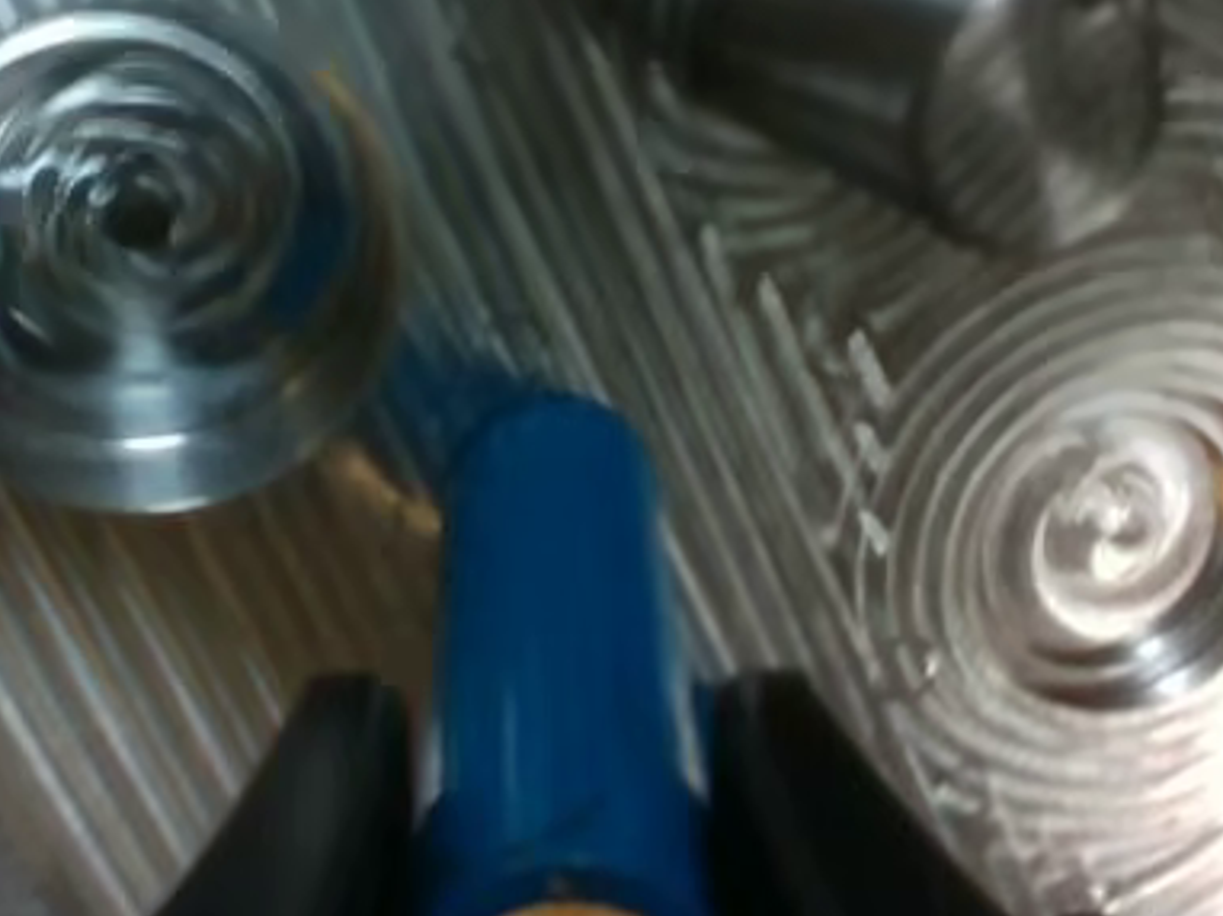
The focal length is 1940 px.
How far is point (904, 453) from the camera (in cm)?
17.0
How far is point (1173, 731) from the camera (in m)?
0.18
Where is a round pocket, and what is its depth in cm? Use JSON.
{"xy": [129, 261], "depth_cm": 15.7}
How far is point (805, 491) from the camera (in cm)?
16.9
